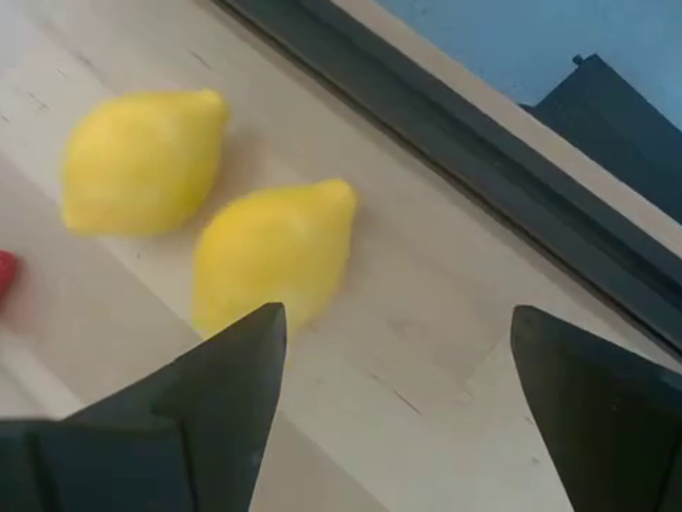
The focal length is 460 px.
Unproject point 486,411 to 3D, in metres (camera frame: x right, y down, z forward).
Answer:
(0.049, 0.052, 0.151)

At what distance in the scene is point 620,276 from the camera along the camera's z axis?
14.1 cm

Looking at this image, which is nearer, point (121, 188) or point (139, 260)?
point (121, 188)

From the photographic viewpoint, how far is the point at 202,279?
0.476 ft

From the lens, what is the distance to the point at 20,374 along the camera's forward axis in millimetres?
178

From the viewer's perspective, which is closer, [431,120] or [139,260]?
[431,120]

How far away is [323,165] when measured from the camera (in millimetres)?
169

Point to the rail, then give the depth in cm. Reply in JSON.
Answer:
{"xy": [476, 157], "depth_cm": 14.9}

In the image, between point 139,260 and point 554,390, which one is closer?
point 554,390

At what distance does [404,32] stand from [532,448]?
0.147m

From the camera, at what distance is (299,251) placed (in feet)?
0.463

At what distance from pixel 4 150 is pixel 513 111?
0.642 feet

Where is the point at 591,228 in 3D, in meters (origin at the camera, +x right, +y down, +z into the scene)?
(0.080, -0.009, 0.143)

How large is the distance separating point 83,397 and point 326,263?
10.6 centimetres

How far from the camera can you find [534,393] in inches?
3.66

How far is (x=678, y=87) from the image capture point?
0.604 m

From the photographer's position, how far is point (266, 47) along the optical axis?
7.00 inches

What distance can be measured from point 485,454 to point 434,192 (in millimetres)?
90
